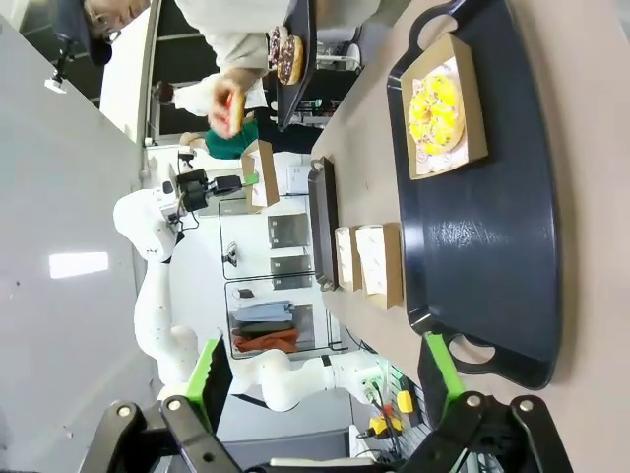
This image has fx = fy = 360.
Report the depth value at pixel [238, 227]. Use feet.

14.0

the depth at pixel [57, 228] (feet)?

7.0

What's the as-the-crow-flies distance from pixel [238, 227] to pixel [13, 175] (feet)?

9.3

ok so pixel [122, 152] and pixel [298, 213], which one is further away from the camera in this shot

pixel [298, 213]

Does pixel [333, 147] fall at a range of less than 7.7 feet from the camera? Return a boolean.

true

